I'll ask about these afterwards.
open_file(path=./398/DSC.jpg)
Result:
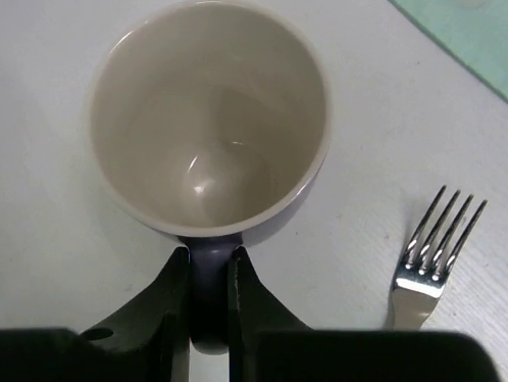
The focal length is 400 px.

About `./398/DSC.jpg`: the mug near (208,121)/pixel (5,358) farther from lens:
The mug near (208,121).
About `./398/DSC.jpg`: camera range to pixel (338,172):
22.5cm.
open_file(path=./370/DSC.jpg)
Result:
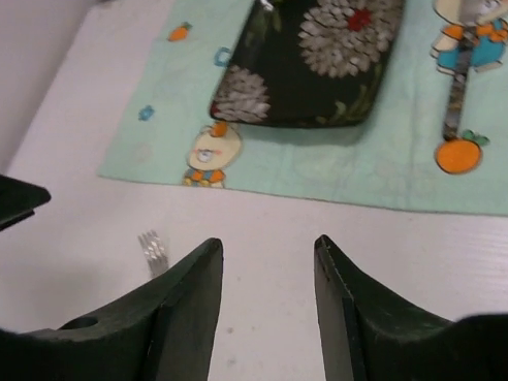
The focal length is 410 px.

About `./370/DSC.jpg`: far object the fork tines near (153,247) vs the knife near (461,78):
The fork tines.
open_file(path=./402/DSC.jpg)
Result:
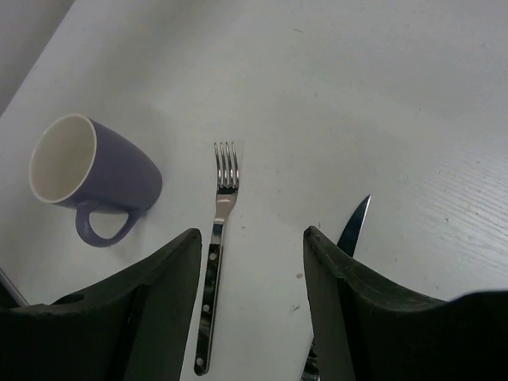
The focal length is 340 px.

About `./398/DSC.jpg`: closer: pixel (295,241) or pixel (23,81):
Pixel (295,241).
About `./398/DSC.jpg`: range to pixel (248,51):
15.1cm.
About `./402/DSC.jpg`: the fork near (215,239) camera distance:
32.5cm.
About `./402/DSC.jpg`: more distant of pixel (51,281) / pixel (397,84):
Pixel (51,281).
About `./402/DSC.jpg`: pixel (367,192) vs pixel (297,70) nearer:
Pixel (367,192).
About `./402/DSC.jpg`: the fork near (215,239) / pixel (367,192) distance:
14.6cm.
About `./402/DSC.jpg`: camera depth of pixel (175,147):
38.1cm.
